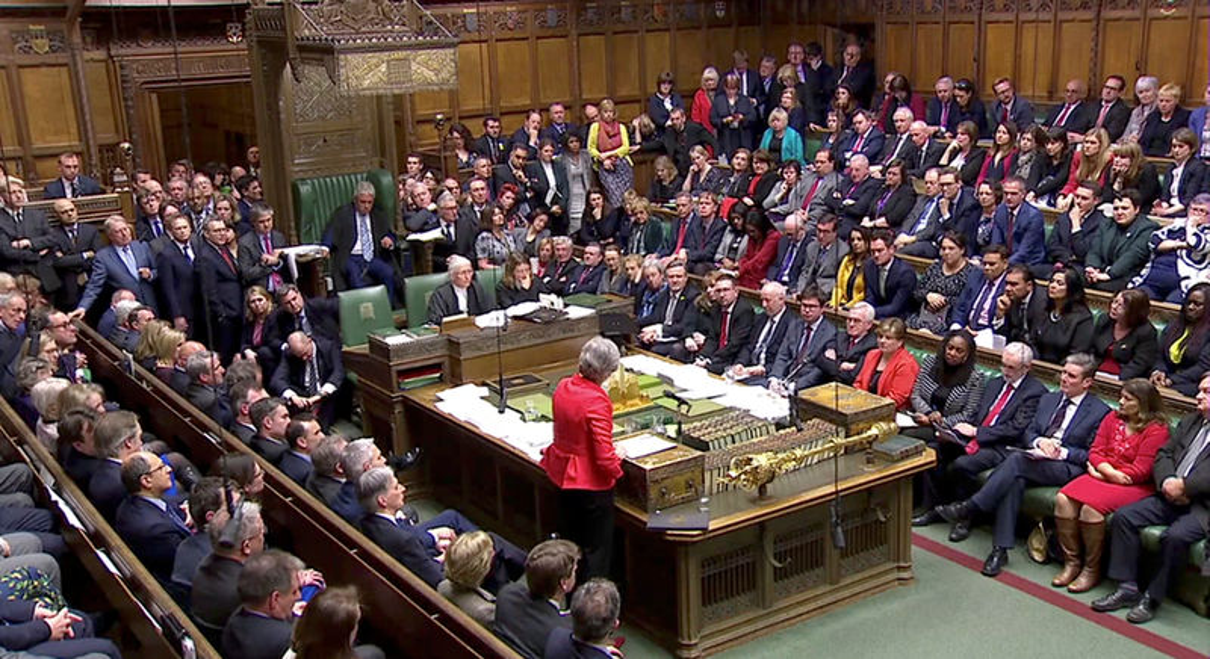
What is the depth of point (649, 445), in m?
5.22
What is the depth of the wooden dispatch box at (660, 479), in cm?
500.8
